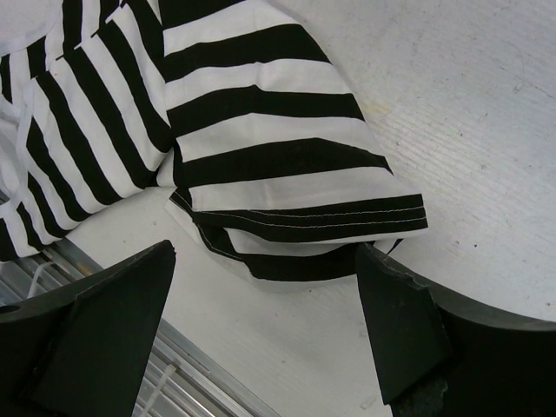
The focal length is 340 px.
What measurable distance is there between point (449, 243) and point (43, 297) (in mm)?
218

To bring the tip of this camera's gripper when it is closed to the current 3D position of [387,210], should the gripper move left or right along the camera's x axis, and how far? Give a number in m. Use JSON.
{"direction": "right", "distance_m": 0.067}

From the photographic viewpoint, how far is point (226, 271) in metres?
0.272

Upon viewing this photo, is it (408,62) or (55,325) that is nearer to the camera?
(55,325)

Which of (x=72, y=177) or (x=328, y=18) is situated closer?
(x=328, y=18)

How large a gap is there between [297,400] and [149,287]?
0.196 m

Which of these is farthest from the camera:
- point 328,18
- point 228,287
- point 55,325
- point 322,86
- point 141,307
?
point 228,287

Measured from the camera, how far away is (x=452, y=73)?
0.688 feet

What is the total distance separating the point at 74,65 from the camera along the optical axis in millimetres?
289

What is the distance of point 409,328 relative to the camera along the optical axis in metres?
0.090

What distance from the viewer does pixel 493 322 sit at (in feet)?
0.217

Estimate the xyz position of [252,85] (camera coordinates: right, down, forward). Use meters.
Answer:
(-0.015, -0.076, 0.202)

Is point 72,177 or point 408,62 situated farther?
point 72,177

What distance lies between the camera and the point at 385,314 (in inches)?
4.35

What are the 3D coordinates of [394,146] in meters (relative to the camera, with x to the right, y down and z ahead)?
(0.077, -0.044, 0.224)

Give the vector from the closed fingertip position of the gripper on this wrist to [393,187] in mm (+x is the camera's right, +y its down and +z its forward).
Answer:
(70, -31, 39)

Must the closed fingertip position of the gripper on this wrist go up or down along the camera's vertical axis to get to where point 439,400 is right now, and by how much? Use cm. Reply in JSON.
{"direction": "down", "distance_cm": 2.5}

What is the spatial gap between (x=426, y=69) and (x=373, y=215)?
0.342 ft

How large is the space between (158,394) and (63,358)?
278 millimetres

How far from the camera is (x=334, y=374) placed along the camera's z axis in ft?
0.832

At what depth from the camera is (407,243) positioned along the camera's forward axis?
228 mm

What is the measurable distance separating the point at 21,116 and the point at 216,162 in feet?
0.720

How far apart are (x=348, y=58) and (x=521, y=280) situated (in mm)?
180

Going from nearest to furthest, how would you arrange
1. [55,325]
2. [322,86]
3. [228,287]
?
[55,325], [322,86], [228,287]

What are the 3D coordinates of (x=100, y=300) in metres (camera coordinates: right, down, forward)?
(-0.047, 0.023, 0.089)

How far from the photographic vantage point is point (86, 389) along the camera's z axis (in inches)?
3.28

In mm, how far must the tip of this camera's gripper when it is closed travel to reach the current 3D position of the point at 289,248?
83
